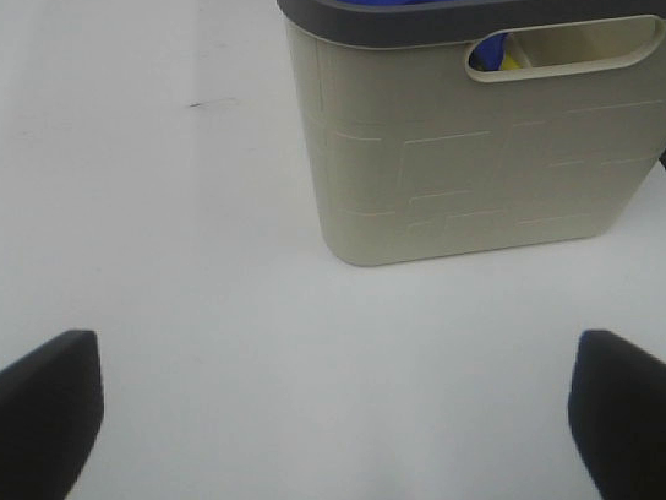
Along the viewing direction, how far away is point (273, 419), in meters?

0.375 m

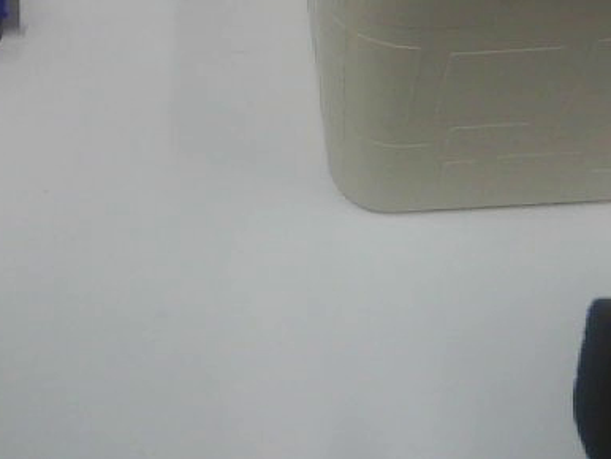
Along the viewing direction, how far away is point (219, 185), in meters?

0.446 m

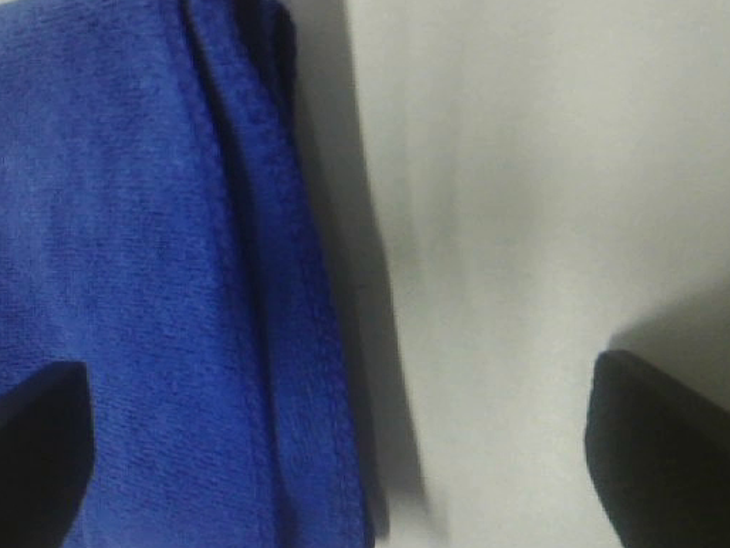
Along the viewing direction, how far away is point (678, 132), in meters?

0.124 m

